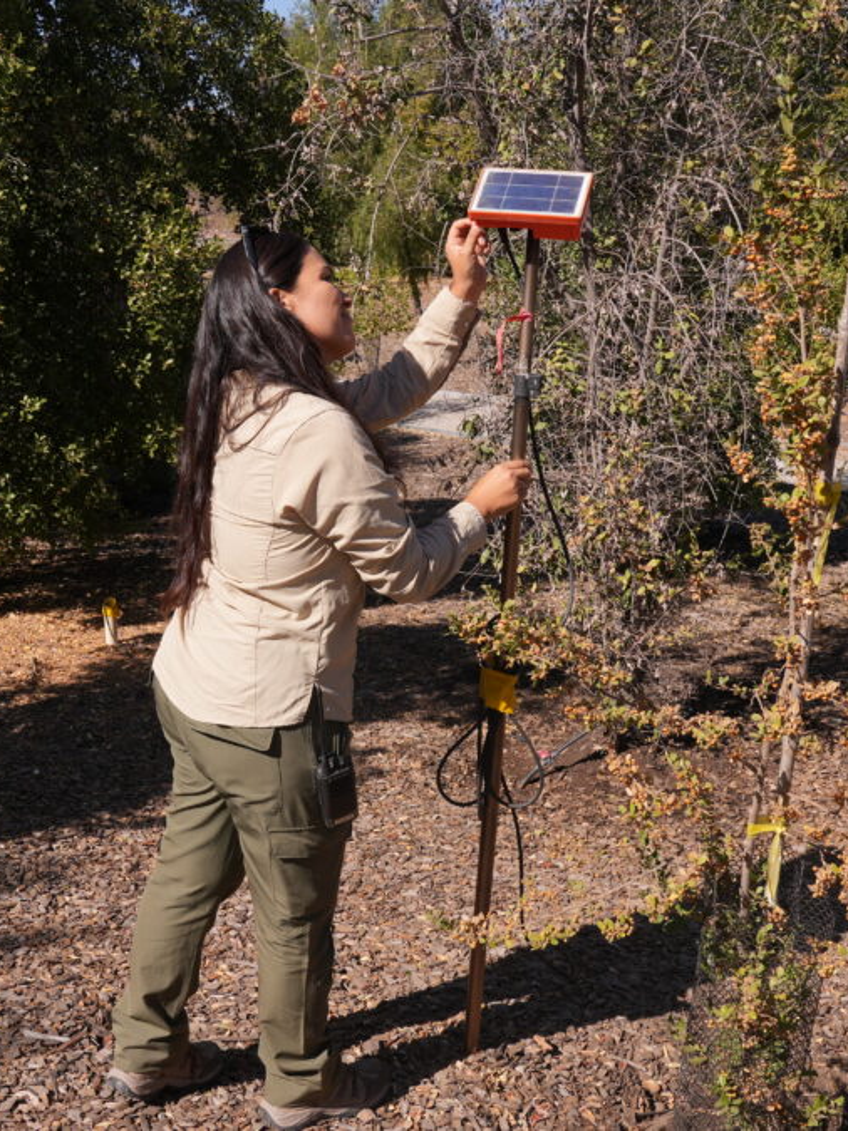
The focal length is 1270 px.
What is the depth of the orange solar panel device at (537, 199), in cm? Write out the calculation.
Edge pixels: (472, 197), (587, 207)
Real size ≈ 25.9 cm
Size in pixels = √((587 − 472)² + (207 − 197)²) = 115 px
Depth = focal length × real size / size in pixels = 1270 × 25.9 / 115 = 286.0 cm
